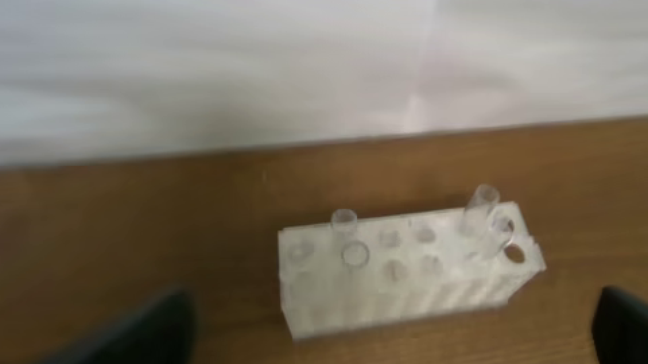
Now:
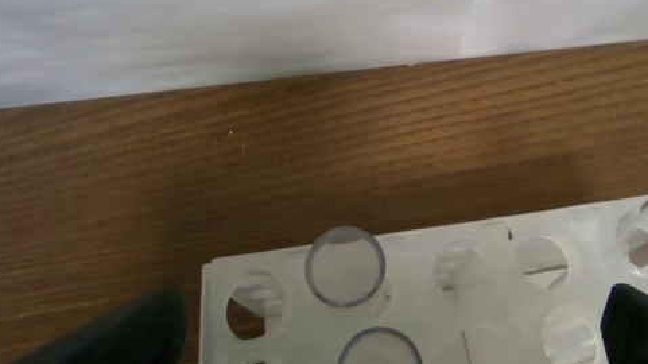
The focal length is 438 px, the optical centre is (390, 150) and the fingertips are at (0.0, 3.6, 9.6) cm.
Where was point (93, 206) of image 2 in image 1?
[182, 216]
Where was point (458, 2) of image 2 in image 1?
[400, 104]
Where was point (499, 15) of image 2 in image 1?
[424, 111]
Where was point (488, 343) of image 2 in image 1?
[400, 267]
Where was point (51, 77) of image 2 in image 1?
[150, 140]
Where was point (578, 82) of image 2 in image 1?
[474, 150]
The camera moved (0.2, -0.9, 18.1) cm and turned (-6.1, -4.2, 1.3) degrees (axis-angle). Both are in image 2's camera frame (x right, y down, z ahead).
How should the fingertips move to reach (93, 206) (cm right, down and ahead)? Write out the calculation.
Match in image 1: (182, 216)
Lens distortion: small
Corrected for the turn = (182, 216) rotated by (6.1, 4.2, -1.3) degrees = (223, 172)
Parallax in x = 223 - 93 = 130 px
Pixels from centre = 223 - 390 = -167 px
Depth = (focal length × move right - pixels from centre × move ahead) / parallax = (438 × 0.2 - (-167) × 18.1) / 130 = (87.6 - (-3022.7)) / 130 = 3110.3 / 130 = 23.9 cm
Right of the camera ≈ -16.4 cm
Down from the camera ≈ 3.1 cm
From the fingertips = (right, down, depth) - fingertips = (-16.4, 3.1, 23.9) - (0.0, 3.6, 9.6) = (-16.4, -0.5, 14.3) cm
If I closed now, would that point be between the fingertips? no
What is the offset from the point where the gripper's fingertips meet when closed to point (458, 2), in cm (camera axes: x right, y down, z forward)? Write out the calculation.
Match in image 1: (400, 104)
Lens distortion: small
Corrected for the turn = (400, 104) rotated by (6.1, 4.2, -1.3) degrees = (431, 55)
Parallax in y = 55 - 2 = 53 px
Pixels from centre = 55 - 150 = -95 px
Depth = (focal length × move down - pixels from centre × move ahead) / parallax = (438 × (-0.9) - (-95) × 18.1) / 53 = (-394.2 - (-1719.5)) / 53 = 1325.3 / 53 = 25.0 cm
Right of the camera = (x - centre x) × depth / focal length = (458 - 390) × 25.0 / 438 = 3.9 cm
Down from the camera = (y - centre y) × depth / focal length = (2 - 150) × 25.0 / 438 = -8.4 cm
From the fingertips = (right, down, depth) - fingertips = (3.9, -8.4, 25.0) - (0.0, 3.6, 9.6) = (3.9, -12.0, 15.4) cm
If I closed now, would that point be between the fingertips? no
